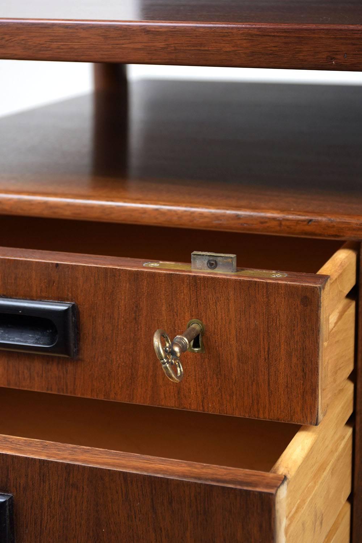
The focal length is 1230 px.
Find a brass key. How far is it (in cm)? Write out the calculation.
Position in the image: (177, 348)
Opposite edges: (163, 369), (196, 319)
Apparent span = sqrt((196 - 163)^2 + (369 - 319)^2) = 60 px
Physical span: about 2.7 cm
Distance = focal length * physical span / apparent span = 1230 * 2.7 / 60 = 55.4 cm
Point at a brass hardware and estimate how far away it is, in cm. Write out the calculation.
Position in the image: (217, 270)
Opposite edges: (142, 265), (286, 276)
Apparent span = sqrt((286 - 142)^2 + (276 - 265)^2) = 144 px
Physical span: about 6.9 cm
Distance = focal length * physical span / apparent span = 1230 * 6.9 / 144 = 58.9 cm
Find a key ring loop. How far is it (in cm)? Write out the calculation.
Position in the image: (168, 357)
Opposite edges: (156, 330), (179, 382)
Apparent span = sqrt((179 - 156)^2 + (382 - 330)^2) = 57 px
Physical span: about 2.5 cm
Distance = focal length * physical span / apparent span = 1230 * 2.5 / 57 = 53.9 cm
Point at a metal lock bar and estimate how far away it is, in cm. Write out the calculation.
Position in the image: (213, 261)
Opposite edges: (191, 259), (235, 264)
Apparent span = sqrt((235 - 191)^2 + (264 - 259)^2) = 44 px
Physical span: about 2.1 cm
Distance = focal length * physical span / apparent span = 1230 * 2.1 / 44 = 58.7 cm
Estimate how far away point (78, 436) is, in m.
0.753
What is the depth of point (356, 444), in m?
0.652
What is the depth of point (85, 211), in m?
0.655
